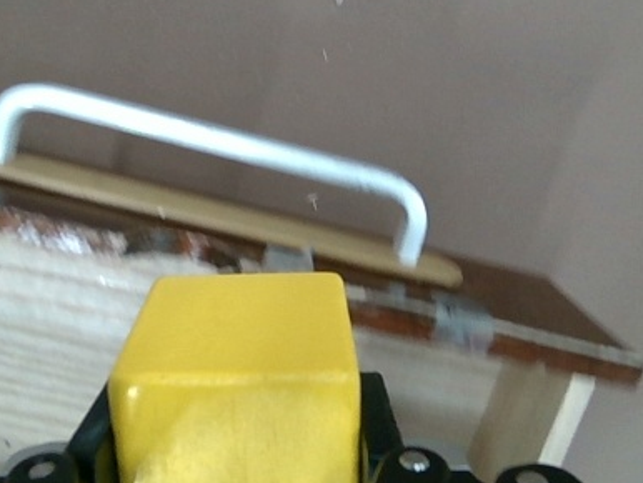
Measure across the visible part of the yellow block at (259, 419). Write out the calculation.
True span: about 4.9 cm
Edge pixels: (112, 419), (358, 419)
Span in the image = 358 - 112 = 246 px
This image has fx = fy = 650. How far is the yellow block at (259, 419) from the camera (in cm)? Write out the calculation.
Depth = focal length * true span / span in the image = 650 * 4.9 / 246 = 12.9 cm
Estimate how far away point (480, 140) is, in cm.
39.2
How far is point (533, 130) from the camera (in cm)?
39.2
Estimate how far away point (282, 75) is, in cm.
37.7
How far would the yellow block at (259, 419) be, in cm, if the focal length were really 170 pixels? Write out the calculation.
Depth = focal length * true span / span in the image = 170 * 4.9 / 246 = 3.4 cm
